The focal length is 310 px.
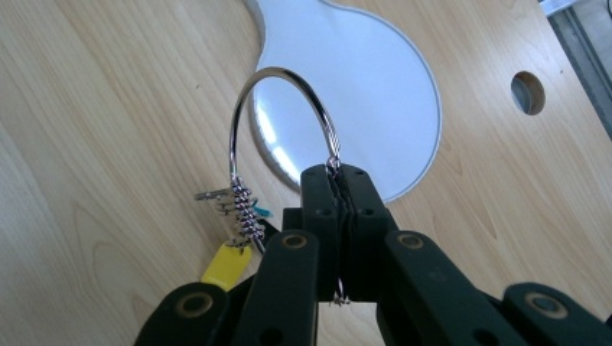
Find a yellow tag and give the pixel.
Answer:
(225, 264)

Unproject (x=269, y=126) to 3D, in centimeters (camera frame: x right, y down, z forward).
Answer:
(-2.7, -3.4, 23.2)

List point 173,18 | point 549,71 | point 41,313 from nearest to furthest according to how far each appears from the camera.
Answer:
point 41,313 < point 173,18 < point 549,71

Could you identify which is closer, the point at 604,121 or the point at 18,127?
the point at 18,127

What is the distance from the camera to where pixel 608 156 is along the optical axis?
368mm

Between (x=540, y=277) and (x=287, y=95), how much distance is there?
0.308 meters

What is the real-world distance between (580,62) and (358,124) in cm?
162.1

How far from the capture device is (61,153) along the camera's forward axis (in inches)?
7.93

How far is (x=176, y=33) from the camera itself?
9.15 inches

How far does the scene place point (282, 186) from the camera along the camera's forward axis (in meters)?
0.243

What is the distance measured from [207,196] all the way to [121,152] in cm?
6.4

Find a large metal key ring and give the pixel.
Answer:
[279,126]

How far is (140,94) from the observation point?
0.722ft

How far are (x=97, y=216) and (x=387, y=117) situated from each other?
229 mm

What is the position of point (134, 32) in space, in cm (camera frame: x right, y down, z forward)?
(-12.2, -10.1, 22.4)

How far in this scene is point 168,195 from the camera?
218mm

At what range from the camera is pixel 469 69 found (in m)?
0.317

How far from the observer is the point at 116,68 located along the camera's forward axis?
0.712ft

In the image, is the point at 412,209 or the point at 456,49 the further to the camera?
the point at 456,49
